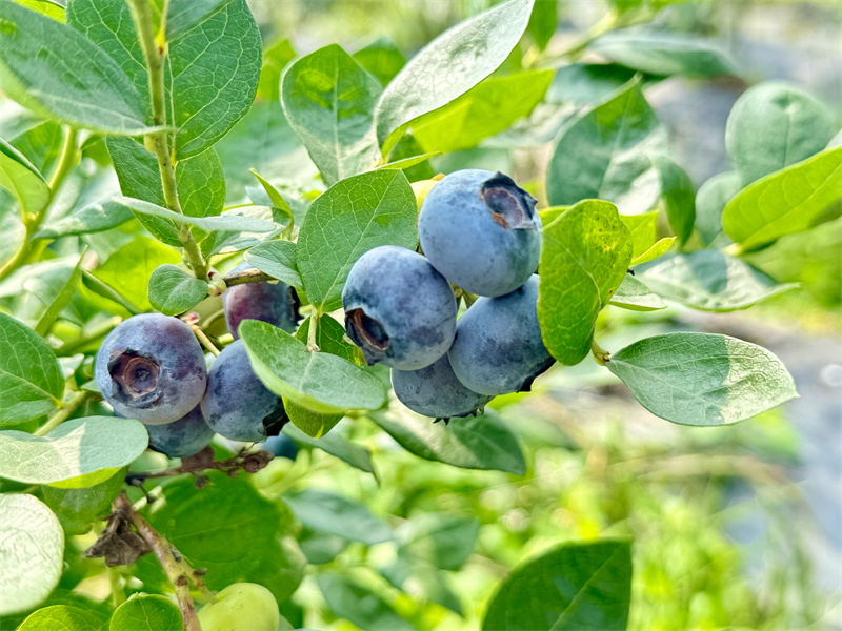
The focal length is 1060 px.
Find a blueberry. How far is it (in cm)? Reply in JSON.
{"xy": [481, 231], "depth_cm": 12.7}
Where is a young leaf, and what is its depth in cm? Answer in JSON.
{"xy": [703, 378], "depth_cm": 13.7}
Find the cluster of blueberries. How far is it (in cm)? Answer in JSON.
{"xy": [376, 321], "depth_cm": 12.9}
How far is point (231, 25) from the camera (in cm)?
13.7
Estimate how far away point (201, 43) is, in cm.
13.7
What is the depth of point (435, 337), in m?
0.129
